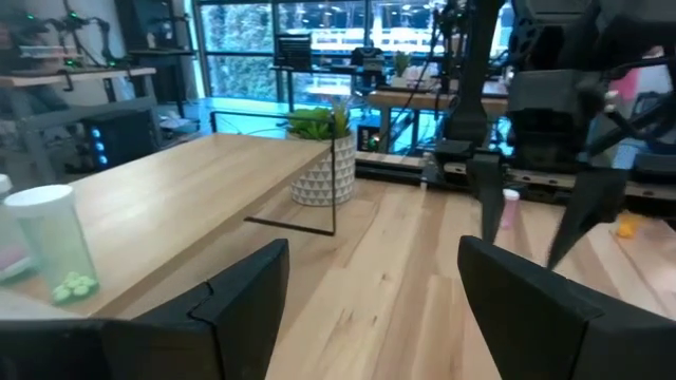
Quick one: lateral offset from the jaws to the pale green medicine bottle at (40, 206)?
0.158 m to the left
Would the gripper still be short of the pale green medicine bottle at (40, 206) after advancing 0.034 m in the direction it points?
yes
